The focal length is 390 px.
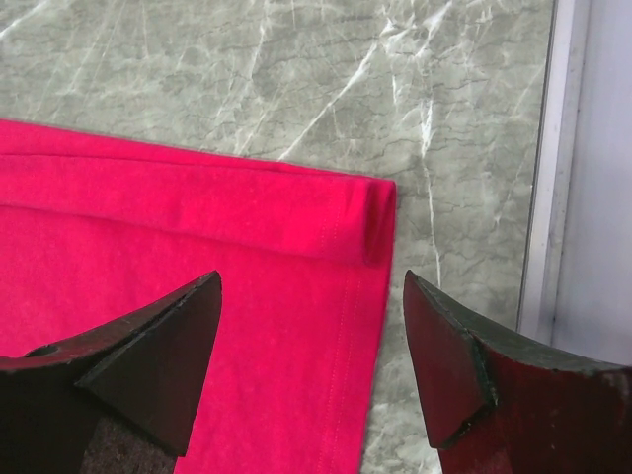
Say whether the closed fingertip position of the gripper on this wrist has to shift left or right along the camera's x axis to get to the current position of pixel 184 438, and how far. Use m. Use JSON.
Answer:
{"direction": "left", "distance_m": 0.036}

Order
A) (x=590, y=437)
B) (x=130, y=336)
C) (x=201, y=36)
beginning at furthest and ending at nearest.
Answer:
(x=201, y=36)
(x=130, y=336)
(x=590, y=437)

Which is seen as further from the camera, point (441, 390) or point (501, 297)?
point (501, 297)

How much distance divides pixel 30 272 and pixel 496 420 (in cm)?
28.9

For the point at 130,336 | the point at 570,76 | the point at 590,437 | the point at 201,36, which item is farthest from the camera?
the point at 201,36

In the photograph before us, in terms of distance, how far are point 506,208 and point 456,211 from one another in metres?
0.03

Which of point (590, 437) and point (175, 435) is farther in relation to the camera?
point (175, 435)

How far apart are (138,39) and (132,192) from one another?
0.328 ft

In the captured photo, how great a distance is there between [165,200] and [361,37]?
0.15m

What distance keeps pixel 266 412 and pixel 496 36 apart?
0.25 meters

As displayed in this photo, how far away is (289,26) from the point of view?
23.1 cm

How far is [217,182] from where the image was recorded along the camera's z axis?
22.1 centimetres

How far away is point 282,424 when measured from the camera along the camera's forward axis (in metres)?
0.22

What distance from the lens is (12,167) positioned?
0.26 meters

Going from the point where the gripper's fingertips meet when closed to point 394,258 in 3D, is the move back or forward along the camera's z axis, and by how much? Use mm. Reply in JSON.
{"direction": "forward", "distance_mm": 66}

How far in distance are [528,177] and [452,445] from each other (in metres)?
0.16

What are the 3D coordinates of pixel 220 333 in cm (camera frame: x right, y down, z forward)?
(-6.0, 5.8, 22.7)

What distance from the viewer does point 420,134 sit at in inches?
8.49

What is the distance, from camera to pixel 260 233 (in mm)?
215

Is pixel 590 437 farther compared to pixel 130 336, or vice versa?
pixel 130 336

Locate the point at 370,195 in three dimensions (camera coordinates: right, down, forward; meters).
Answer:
(0.024, -0.020, 0.198)

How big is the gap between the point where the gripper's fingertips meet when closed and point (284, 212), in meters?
0.07

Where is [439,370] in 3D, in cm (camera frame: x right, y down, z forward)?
(3.1, 3.6, 10.2)

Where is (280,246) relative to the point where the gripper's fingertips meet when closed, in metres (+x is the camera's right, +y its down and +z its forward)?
(-0.018, -0.012, 0.063)

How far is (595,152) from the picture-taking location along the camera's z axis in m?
0.20

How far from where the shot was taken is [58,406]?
0.06 metres

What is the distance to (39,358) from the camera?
2.69 inches
